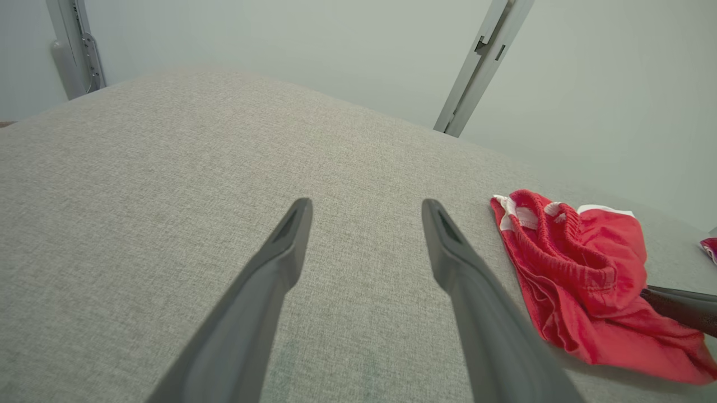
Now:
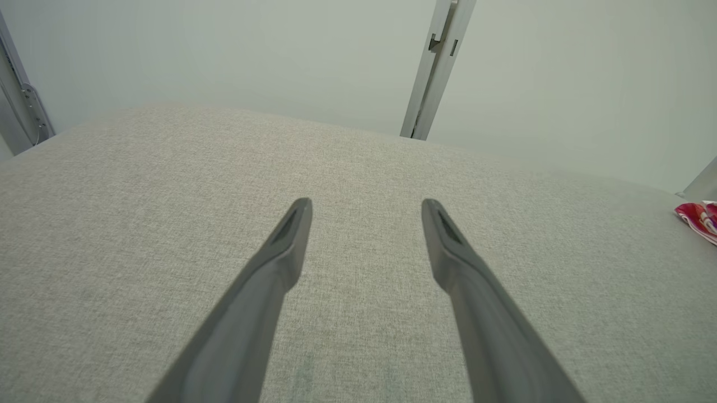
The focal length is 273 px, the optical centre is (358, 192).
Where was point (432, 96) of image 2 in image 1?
[470, 98]
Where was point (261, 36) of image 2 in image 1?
[314, 17]
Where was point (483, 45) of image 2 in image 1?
[530, 54]
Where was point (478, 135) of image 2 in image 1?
[510, 144]
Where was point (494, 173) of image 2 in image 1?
[527, 178]
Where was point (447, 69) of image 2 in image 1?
[490, 72]
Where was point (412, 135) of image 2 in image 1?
[446, 129]
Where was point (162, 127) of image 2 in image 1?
[221, 88]
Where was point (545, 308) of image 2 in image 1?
hidden
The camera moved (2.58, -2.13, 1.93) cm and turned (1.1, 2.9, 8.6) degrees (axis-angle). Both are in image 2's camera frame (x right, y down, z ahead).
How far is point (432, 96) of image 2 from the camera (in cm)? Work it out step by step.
Same point in image 1: (470, 98)
Lens distortion: small
Corrected for the turn = (470, 98) rotated by (-1.1, -2.9, -8.6) degrees = (439, 91)
Disparity in x = 439 - 432 = 7 px, too small to triangulate
Estimated depth ~ 69.3 cm
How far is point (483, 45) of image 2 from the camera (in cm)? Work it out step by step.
Same point in image 1: (530, 54)
Lens distortion: small
Corrected for the turn = (530, 54) rotated by (-1.1, -2.9, -8.6) degrees = (489, 42)
Disparity in x = 489 - 483 = 6 px, too small to triangulate
Estimated depth ~ 62.1 cm
